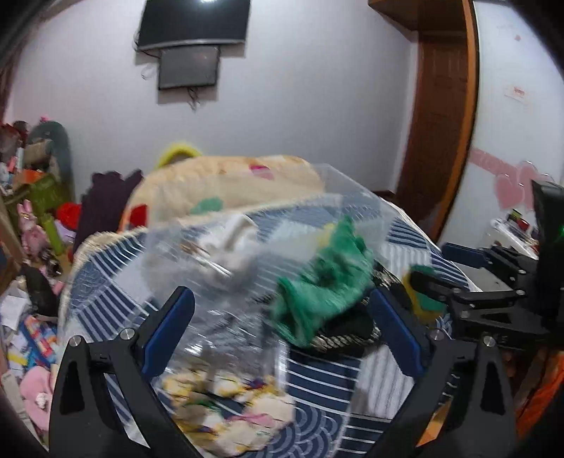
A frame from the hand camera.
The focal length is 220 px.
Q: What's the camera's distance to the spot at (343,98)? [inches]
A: 59.7
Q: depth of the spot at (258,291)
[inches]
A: 7.6
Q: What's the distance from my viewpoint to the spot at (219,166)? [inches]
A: 28.9
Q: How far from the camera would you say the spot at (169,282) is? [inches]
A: 5.7
